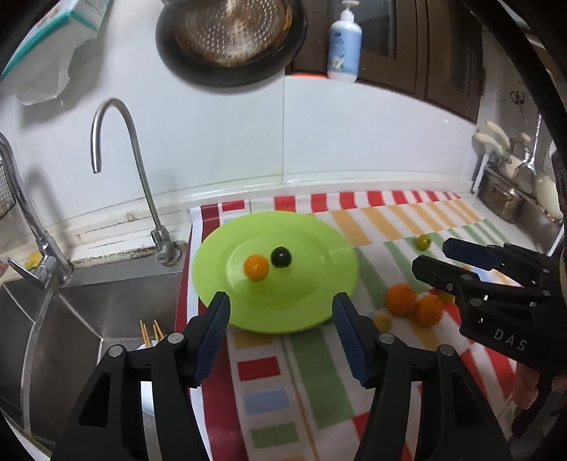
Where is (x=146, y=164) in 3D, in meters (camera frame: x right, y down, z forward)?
(-0.234, -0.133, 0.309)

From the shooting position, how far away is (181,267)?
31.9 centimetres

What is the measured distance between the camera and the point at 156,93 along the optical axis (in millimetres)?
240

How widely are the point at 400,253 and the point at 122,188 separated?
1.662ft

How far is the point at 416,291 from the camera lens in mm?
260

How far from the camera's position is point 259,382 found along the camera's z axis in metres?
0.178

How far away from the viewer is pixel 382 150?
41.0 centimetres

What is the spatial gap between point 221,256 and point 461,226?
52.8cm

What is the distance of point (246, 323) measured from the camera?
0.212 meters

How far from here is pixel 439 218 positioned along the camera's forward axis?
16.09 inches

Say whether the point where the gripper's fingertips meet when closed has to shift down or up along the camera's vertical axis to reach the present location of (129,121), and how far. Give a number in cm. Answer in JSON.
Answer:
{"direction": "up", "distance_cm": 17.4}

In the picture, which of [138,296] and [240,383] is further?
[138,296]

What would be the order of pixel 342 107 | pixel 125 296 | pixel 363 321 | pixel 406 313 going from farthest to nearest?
pixel 342 107 > pixel 125 296 > pixel 406 313 > pixel 363 321

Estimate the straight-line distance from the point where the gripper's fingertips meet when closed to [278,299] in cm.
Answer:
12.7

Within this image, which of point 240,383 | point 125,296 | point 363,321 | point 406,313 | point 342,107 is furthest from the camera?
point 342,107

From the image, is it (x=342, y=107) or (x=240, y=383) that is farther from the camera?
(x=342, y=107)

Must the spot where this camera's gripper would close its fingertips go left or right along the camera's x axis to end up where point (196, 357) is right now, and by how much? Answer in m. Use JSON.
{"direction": "left", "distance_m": 0.031}

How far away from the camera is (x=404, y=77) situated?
35.9cm

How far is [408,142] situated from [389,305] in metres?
0.394

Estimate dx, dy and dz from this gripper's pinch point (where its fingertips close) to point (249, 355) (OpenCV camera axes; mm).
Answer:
(-32, 84, 71)

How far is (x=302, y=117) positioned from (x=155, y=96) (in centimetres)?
25.1

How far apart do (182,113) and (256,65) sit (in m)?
0.136

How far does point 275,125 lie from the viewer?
333mm

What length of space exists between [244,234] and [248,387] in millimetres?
222

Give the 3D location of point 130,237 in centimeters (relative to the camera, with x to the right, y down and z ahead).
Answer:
(-29.3, -0.7, 35.1)

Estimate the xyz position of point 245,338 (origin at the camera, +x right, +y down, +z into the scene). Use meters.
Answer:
(-0.038, 0.105, 0.217)

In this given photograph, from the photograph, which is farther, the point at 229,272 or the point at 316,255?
the point at 316,255
